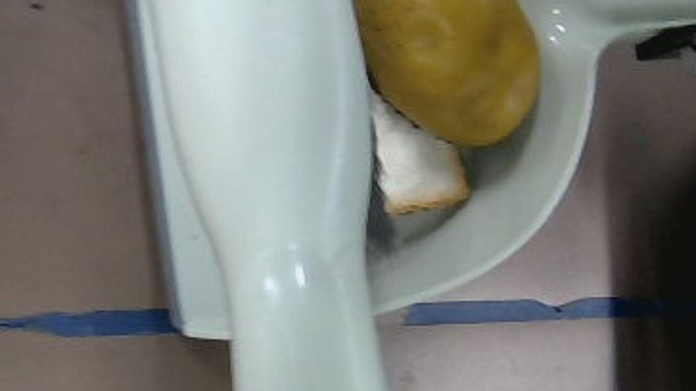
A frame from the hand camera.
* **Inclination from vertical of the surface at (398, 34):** 44°
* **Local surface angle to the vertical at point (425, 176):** 77°
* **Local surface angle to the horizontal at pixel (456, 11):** 16°
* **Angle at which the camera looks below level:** 62°
